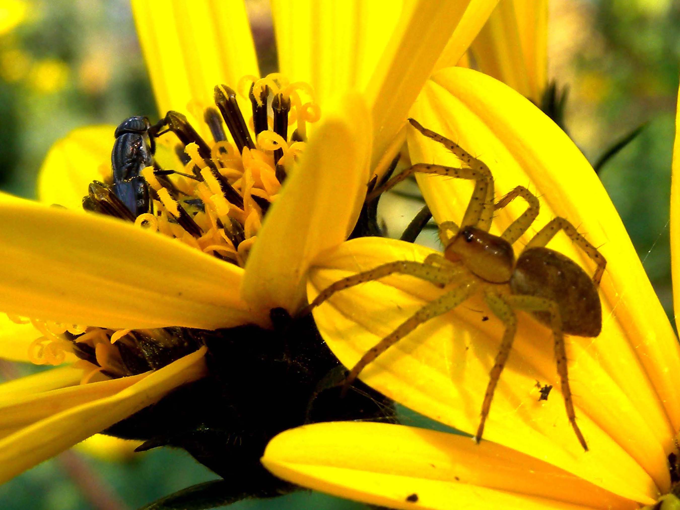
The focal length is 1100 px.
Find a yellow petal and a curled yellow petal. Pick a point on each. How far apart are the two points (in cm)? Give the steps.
Yellow petal: at (466, 368), depth ≈ 6.3 cm
Curled yellow petal: at (311, 208), depth ≈ 5.8 cm
Offset in the image plane ≈ 1.3 cm
Depth offset = 6.3 − 5.8 = 0.5 cm
Distance = √(offset in the image plane² + depth offset²) = √(1.3² + 0.5²) = 1.4 cm
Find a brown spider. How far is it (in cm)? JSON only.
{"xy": [496, 274], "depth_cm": 7.2}
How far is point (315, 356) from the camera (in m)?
0.068
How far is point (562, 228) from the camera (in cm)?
6.8
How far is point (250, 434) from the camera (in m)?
0.068
